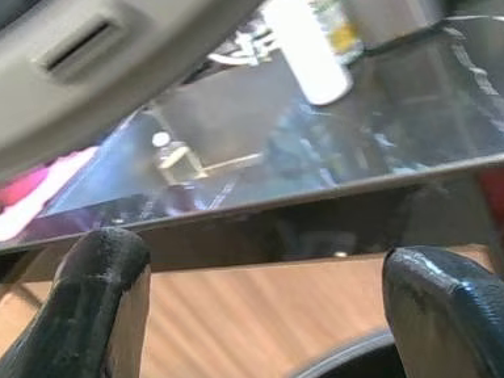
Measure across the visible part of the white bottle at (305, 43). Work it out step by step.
Real span ≈ 5.5 cm
Edge pixels: (283, 56), (323, 33)
Apparent span = sqrt((323 - 283)^2 + (56 - 33)^2) = 46 px
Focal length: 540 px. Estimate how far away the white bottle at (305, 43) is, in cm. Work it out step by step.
Depth = focal length * real span / apparent span = 540 * 5.5 / 46 = 64.6 cm
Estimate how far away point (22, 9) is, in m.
0.123
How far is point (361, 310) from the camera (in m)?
0.604
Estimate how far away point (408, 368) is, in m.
0.097
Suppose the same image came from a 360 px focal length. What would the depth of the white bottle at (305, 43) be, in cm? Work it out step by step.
Depth = focal length * real span / apparent span = 360 * 5.5 / 46 = 43.0 cm
